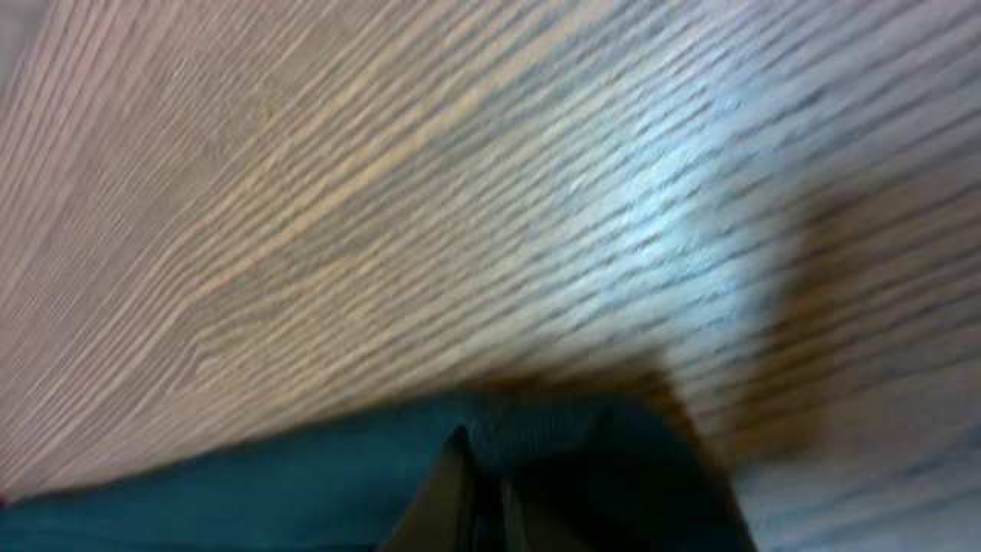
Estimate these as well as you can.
> Still short of the black fabric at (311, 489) after the jaws advance 2 centimeters straight ahead? (yes/no)
Yes
> Sideways and up-down adjustment to point the claw at the black fabric (cm)?
Left by 5.4 centimeters, then down by 5.3 centimeters
